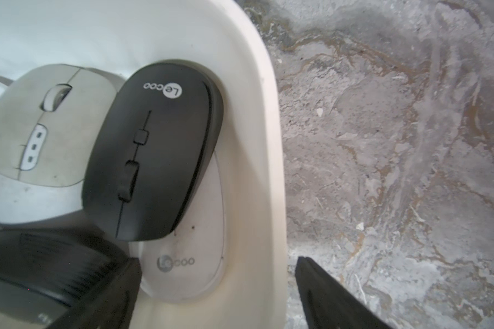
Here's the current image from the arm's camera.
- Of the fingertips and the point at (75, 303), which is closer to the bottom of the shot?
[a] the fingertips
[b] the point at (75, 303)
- b
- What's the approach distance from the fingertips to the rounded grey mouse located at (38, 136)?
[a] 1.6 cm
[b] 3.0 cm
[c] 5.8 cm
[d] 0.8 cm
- b
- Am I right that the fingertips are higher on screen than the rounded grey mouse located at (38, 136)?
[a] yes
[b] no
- b
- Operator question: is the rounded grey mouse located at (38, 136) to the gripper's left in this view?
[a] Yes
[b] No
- a
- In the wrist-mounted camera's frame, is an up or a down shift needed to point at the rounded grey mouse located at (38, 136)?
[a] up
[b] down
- a
